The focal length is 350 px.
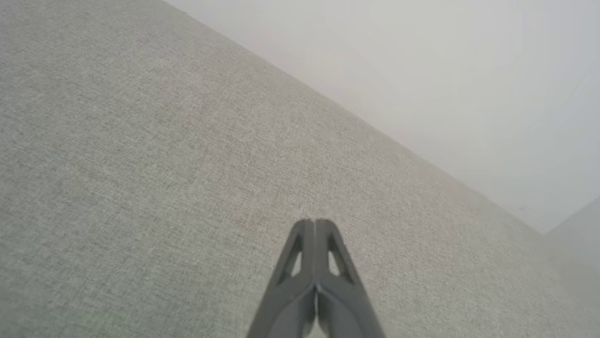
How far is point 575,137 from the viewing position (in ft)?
1.999

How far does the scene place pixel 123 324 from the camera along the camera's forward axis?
0.158 meters

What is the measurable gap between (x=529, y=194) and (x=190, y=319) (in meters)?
0.759

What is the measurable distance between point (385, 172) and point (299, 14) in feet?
1.172

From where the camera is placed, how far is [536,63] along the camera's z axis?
548 millimetres

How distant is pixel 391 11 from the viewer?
0.546 metres

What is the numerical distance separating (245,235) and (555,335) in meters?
0.270

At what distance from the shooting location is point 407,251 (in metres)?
0.262

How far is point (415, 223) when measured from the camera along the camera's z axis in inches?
11.40

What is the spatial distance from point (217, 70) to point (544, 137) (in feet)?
1.987

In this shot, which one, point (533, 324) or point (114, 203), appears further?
point (533, 324)

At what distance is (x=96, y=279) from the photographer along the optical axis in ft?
0.538

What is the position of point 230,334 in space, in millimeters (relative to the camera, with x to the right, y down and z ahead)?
(-34, 80, 173)

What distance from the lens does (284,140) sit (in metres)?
0.294

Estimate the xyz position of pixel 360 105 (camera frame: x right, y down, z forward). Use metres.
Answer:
(0.112, -0.117, 0.648)

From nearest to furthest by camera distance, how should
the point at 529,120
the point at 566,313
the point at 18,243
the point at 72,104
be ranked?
the point at 18,243
the point at 72,104
the point at 566,313
the point at 529,120

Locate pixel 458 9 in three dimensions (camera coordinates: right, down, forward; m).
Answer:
(0.242, -0.244, 0.526)

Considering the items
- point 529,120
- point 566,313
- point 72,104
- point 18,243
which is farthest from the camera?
point 529,120

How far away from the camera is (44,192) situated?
0.581 ft

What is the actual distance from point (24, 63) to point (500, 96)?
642 millimetres

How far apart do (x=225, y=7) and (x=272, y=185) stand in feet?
1.430

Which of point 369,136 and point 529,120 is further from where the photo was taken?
point 529,120
